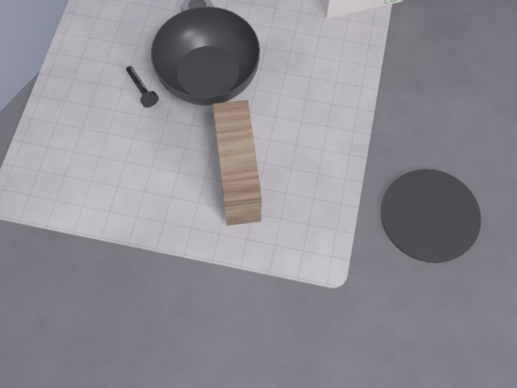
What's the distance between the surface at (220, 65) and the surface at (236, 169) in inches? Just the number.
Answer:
6.6
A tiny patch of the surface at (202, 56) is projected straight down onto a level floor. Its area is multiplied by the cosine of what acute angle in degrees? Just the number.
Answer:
0
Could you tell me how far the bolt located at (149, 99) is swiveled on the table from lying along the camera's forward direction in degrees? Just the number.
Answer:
33
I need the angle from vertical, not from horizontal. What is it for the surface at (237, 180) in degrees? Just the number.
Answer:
90
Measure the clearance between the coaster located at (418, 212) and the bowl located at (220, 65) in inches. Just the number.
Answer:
7.0
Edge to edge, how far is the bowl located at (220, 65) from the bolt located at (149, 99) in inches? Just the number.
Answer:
0.5
